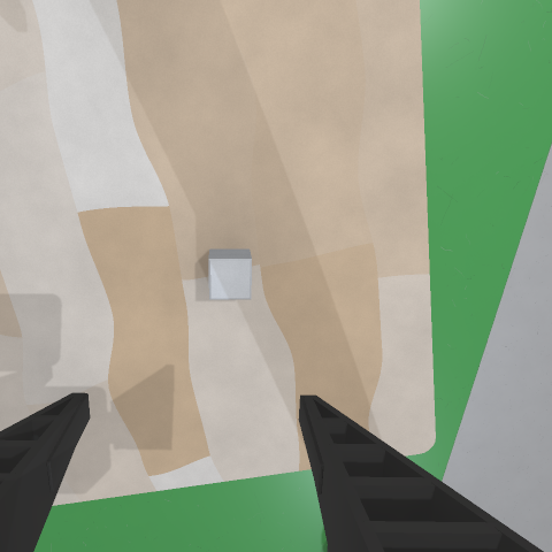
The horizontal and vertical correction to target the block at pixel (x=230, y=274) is 1.3 centimetres right and 0.8 centimetres up.
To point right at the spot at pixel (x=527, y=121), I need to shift 18.6 centimetres right and 9.4 centimetres up.
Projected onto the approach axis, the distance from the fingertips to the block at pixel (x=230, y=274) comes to 12.8 centimetres.
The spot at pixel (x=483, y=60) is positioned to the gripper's right.
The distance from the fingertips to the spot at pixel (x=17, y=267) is 19.6 centimetres.
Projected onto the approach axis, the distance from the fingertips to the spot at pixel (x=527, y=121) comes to 15.4 centimetres.
